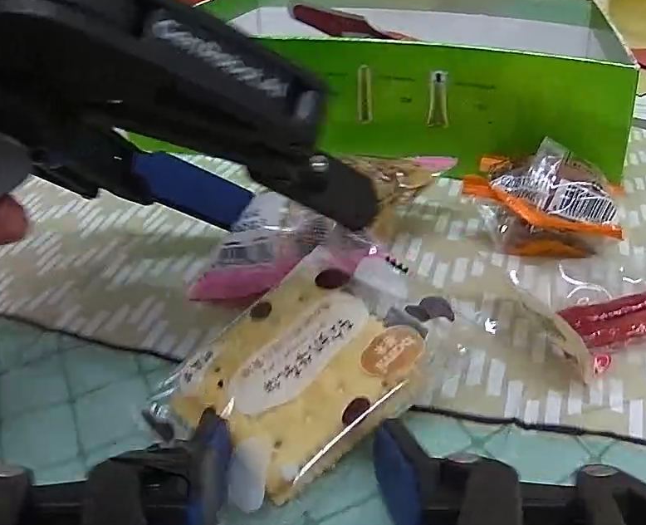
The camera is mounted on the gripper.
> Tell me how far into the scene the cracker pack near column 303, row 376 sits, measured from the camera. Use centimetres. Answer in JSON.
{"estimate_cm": 14.7}
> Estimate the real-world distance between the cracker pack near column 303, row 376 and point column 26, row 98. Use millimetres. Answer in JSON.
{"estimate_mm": 95}
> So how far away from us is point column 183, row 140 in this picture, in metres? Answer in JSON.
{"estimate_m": 0.149}
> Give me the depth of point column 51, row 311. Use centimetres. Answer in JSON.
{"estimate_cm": 23.0}
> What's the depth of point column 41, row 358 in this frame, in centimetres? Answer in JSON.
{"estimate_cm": 20.7}
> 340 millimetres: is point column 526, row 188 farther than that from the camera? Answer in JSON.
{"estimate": false}
